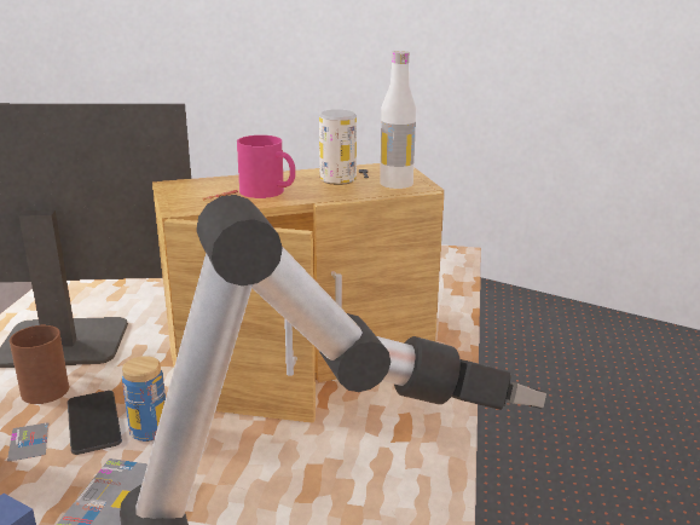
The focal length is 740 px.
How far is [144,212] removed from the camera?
139.2 cm

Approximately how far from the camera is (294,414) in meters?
1.254

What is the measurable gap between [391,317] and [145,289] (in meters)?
0.645

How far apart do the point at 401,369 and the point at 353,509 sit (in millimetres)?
306

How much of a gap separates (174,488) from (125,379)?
1.442ft

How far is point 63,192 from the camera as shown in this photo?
1.367 metres

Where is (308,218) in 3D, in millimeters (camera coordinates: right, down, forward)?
(-79, -86, 1440)

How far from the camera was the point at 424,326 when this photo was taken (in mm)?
1386

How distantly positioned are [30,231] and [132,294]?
357mm

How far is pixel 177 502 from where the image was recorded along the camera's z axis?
0.787m

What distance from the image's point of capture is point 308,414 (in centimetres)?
124.7

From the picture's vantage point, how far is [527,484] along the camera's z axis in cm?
229.8

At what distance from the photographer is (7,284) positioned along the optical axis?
183.5 cm

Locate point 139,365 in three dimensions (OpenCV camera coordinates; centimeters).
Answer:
(-32.8, 16.2, 118.4)

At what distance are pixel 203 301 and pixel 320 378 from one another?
0.671m

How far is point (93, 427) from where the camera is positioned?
1238 mm

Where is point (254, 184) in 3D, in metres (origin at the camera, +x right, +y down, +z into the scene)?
(-0.158, -0.130, 1.243)
